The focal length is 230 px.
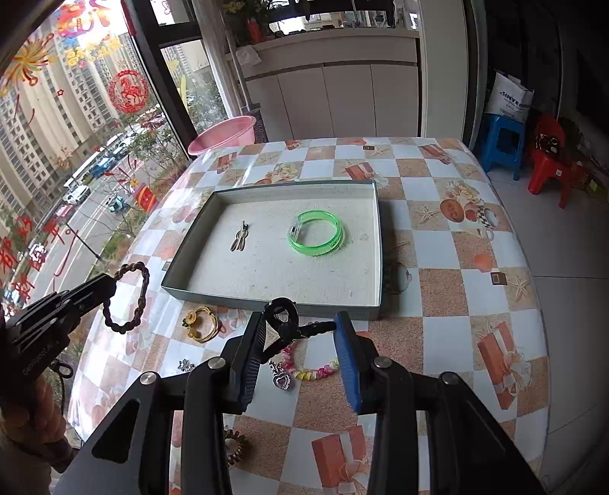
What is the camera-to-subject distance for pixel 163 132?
0.970 m

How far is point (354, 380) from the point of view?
0.067 metres

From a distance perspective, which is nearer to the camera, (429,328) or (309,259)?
(429,328)

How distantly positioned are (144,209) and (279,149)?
820mm

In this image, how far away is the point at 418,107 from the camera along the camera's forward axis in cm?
109.1

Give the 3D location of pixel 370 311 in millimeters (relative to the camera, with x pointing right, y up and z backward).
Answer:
(73, -52, -224)

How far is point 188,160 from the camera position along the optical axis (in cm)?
120.6

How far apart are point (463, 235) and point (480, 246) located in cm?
3.1

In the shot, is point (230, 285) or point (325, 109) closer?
point (230, 285)

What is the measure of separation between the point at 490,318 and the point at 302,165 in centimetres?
43.0

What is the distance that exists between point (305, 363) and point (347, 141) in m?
0.479

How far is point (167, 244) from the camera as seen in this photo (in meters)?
0.393

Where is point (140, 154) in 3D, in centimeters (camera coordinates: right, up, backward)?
(-76.4, 51.0, -86.1)

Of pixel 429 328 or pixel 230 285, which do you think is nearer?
pixel 429 328

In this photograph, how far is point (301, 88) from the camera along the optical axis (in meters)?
1.177

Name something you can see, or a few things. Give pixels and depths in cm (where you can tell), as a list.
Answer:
- green bangle (315, 236)
- heart pendant (282, 381): 22.3 cm
- gold hairpin (239, 238): 35.9 cm
- pink basin (225, 135)
- black hair clip (289, 324): 11.7 cm
- pastel bead bracelet (310, 374)

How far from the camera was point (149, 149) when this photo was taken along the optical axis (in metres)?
0.905

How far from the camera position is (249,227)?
371 mm
